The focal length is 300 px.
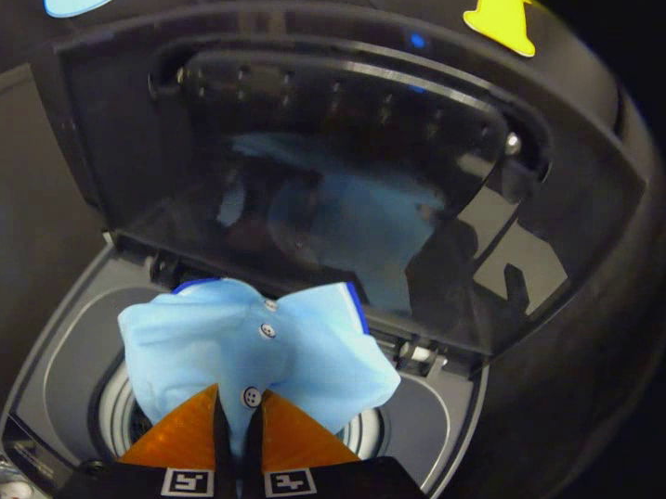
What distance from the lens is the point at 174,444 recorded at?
70 mm

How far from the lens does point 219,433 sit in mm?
85

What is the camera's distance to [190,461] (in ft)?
0.204

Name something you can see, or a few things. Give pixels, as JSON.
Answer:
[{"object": "washing machine", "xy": [59, 367]}]

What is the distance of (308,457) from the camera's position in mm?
75
